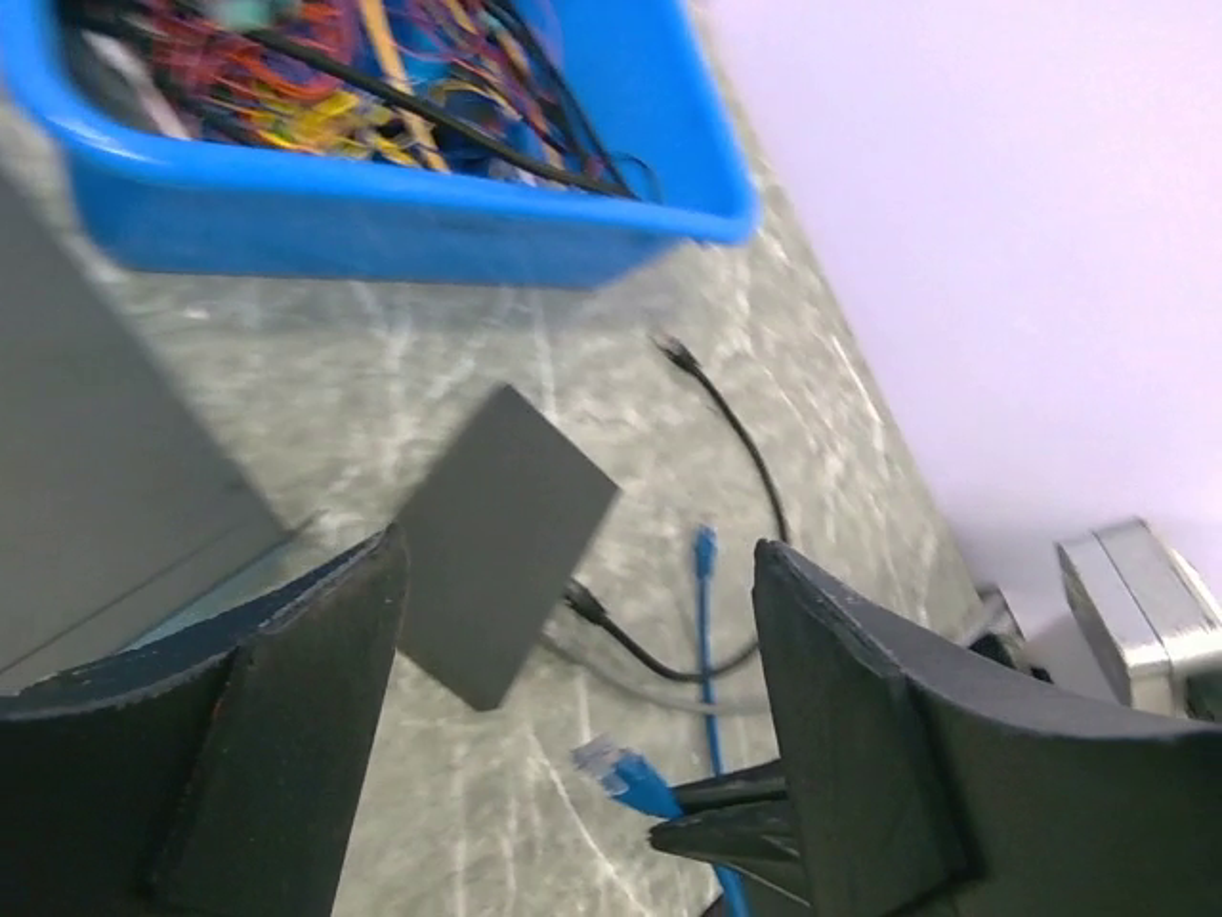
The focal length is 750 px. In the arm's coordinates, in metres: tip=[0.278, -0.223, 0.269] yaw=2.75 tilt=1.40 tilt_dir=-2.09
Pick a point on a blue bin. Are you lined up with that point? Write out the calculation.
Blue bin: at (167, 205)
Where the gripper would land if lowered vertically: (255, 709)
Gap right in the image ≈ -0.095 m
Gap up in the image ≈ 0.179 m
Image right, in the arm's axes = (cos(yaw), sin(yaw)) = (cos(2.75), sin(2.75)) = (-0.924, 0.382)
Image up, in the arm's axes = (-sin(yaw), cos(yaw)) = (-0.382, -0.924)
Move = gap right × image right + gap up × image up = -0.095 × (-0.924, 0.382) + 0.179 × (-0.382, -0.924) = (0.019, -0.202) m
Goal = tip + move = (0.278, -0.223) + (0.019, -0.202) = (0.297, -0.425) m
Length of the move = √(0.019² + (-0.202)²) = 0.203 m
Lined up (within 0.02 m)? 0.203 ≥ 0.02, so no
